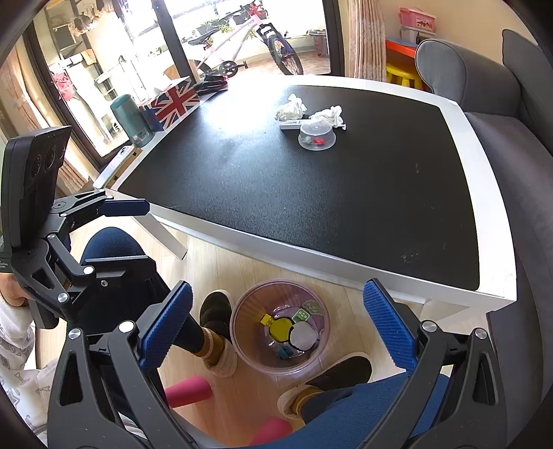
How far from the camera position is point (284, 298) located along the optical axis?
56.7 centimetres

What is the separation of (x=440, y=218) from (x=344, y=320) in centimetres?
46.2

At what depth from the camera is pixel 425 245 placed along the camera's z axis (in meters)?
0.191

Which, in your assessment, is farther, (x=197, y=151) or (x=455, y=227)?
(x=197, y=151)

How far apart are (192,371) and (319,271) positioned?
2.002 ft

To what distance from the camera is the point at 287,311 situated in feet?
1.936

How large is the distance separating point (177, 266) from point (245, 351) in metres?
0.516

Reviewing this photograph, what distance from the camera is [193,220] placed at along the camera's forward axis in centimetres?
28.5

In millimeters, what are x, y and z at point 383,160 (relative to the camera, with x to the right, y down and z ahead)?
(154, -92, 270)

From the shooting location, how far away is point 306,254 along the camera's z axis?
0.733 ft

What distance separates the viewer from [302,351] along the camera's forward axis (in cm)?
52.1

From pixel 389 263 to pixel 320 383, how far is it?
41.5cm

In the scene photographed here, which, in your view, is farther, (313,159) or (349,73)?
(349,73)

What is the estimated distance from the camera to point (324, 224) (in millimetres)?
232

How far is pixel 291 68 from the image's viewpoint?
1442mm

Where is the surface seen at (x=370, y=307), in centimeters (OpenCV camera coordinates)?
(5.2, 4.6, 10.3)

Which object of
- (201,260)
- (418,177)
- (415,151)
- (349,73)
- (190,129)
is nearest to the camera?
(418,177)

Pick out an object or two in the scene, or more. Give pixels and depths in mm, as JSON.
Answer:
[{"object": "cup", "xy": [317, 136], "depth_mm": 293}, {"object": "Union Jack box", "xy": [176, 102], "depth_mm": 484}, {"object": "teal flask", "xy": [131, 117], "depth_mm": 404}, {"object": "tissues", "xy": [292, 108], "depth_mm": 332}, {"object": "bicycle", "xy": [279, 50], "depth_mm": 1291}]
